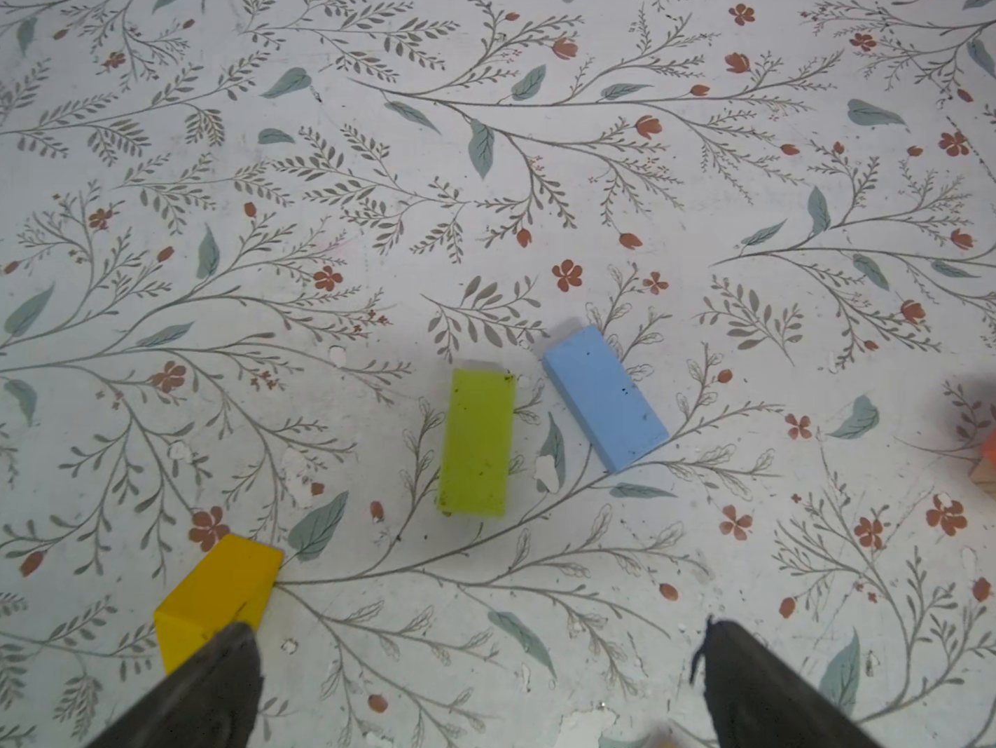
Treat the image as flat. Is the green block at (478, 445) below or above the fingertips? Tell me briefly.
In the image, the green block at (478, 445) is above the fingertips.
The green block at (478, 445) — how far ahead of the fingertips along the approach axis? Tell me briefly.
The green block at (478, 445): 11.4 centimeters.
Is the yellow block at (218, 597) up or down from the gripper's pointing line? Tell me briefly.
You'd move down.
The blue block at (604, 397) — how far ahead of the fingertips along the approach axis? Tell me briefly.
The blue block at (604, 397): 12.7 centimeters.
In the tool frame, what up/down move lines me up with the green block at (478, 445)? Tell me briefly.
It's 3.0 centimeters down.
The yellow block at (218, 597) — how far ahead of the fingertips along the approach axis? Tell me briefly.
The yellow block at (218, 597): 7.2 centimeters.
